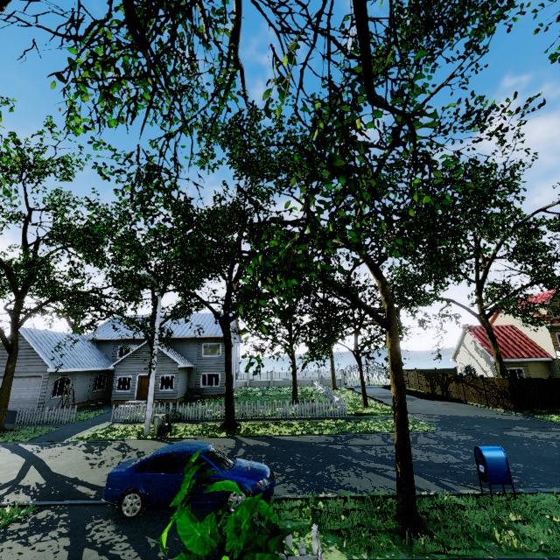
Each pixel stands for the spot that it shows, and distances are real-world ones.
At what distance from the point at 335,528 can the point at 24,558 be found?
654 centimetres

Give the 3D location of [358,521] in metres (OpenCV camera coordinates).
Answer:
(1.87, 5.77, 6.70)

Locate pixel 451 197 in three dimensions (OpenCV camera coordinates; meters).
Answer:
(3.17, -1.53, 5.19)

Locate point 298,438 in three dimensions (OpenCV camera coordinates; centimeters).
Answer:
(96, 812, 1432)

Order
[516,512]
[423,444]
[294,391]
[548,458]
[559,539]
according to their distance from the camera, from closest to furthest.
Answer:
[559,539] < [516,512] < [548,458] < [423,444] < [294,391]

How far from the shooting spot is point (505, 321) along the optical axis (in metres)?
30.7

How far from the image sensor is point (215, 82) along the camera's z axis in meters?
5.25

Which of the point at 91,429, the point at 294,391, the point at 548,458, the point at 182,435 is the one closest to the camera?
the point at 548,458

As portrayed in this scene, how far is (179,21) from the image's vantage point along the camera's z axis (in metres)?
2.61

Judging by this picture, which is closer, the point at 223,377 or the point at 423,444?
the point at 423,444

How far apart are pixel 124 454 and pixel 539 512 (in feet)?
47.8

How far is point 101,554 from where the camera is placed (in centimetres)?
576

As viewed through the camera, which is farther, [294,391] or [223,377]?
[223,377]

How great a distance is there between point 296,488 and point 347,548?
327 centimetres

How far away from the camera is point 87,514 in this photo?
24.6 ft

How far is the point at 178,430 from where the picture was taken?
53.0ft

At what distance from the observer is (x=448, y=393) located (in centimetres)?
2733

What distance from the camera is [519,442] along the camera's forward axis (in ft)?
42.0

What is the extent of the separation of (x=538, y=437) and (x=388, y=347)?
1260cm

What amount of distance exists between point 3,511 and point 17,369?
1915 cm

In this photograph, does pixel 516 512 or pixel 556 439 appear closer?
pixel 516 512

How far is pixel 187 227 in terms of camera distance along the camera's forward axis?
6.32m

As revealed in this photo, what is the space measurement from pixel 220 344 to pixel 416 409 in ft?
62.8
